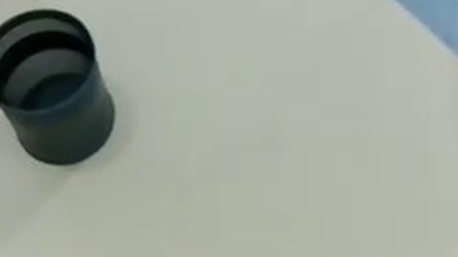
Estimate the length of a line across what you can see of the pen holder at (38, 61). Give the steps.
Actual size ≈ 11.8 cm
Opposite edges: (11, 20), (94, 150)
Size in pixels = √((94 - 11)² + (150 - 20)²) = 154 px
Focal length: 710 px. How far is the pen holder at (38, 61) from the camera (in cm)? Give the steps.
Depth = focal length · actual size / size in pixels = 710 · 11.8 / 154 = 54.4 cm
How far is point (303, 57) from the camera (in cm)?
57.5
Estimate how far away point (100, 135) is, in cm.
54.4
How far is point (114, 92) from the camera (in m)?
0.575
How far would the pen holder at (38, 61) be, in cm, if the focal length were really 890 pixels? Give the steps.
Depth = focal length · actual size / size in pixels = 890 · 11.8 / 154 = 68.2 cm
